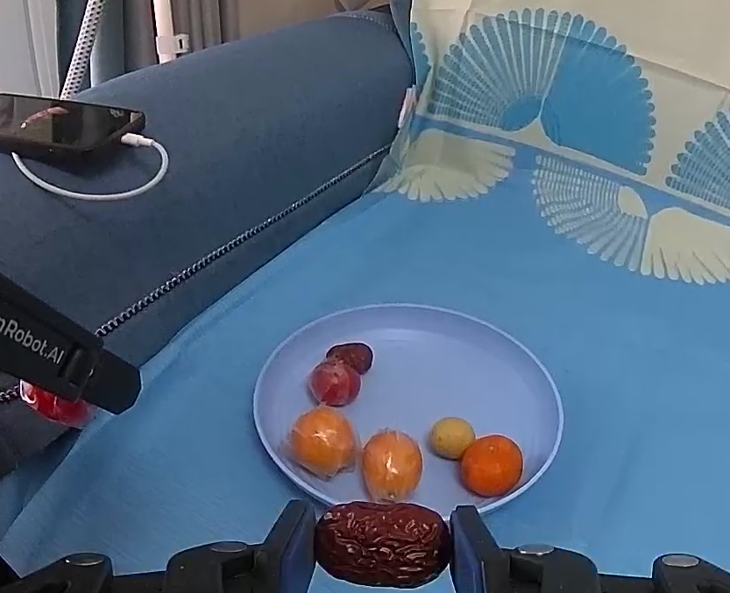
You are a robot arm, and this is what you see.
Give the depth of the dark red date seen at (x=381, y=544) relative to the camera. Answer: It's about 5.0 inches away.
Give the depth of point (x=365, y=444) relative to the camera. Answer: It's about 16.1 inches away.
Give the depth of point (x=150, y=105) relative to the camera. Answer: It's about 19.6 inches away.
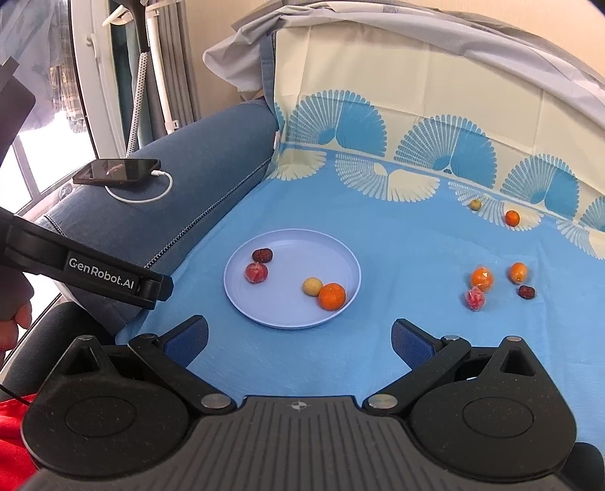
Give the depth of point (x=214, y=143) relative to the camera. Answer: It's about 20.8 inches away.
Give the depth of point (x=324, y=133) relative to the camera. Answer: It's about 27.3 inches away.
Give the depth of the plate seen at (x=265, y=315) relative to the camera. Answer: It's about 14.8 inches away.
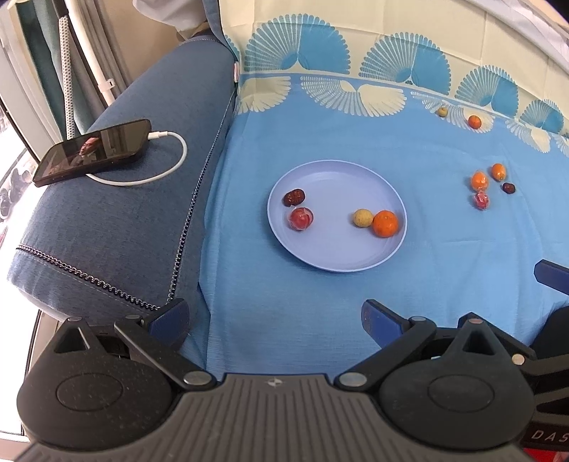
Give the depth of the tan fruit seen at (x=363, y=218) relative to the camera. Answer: It's about 13.9 inches away.
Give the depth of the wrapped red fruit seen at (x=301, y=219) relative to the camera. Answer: It's about 13.9 inches away.
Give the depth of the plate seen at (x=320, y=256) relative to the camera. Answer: It's about 13.5 inches away.
